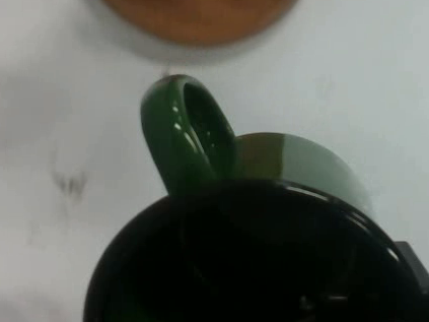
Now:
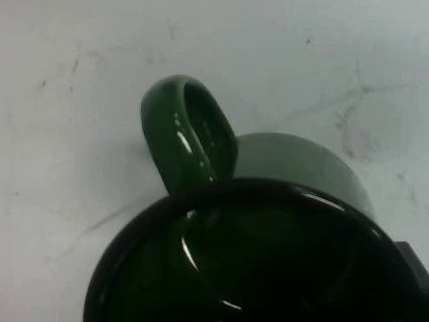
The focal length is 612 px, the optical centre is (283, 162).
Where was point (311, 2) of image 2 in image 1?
[328, 137]
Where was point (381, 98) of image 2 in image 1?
[388, 194]
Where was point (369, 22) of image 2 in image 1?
[370, 145]
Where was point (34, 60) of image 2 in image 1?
[140, 201]
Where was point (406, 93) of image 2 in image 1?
[405, 189]
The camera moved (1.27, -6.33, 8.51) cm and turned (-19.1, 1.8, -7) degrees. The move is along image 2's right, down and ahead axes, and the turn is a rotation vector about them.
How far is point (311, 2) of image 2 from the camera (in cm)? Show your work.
Same point in image 1: (328, 137)
Lens distortion: small
Corrected for the turn = (328, 137) rotated by (19.1, -1.8, 7) degrees = (327, -72)
Shift in y = -72 − 2 = -74 px
Pixels from centre = -72 − 162 = -234 px
Depth = (focal length × move down − pixels from centre × move ahead) / shift = (612 × (-6.33) − (-234) × 8.51) / (-74) = (-3873.96 − (-1991.34)) / (-74) = -1882.62 / (-74) = 25.4 cm
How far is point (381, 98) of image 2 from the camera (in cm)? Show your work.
Same point in image 1: (388, 194)
Lens distortion: small
Corrected for the turn = (388, 194) rotated by (19.1, -1.8, 7) degrees = (380, -2)
Shift in y = -2 − 98 = -100 px
Pixels from centre = -2 − 162 = -164 px
Depth = (focal length × move down − pixels from centre × move ahead) / shift = (612 × (-6.33) − (-164) × 8.51) / (-100) = (-3873.96 − (-1395.64)) / (-100) = -2478.32 / (-100) = 24.8 cm
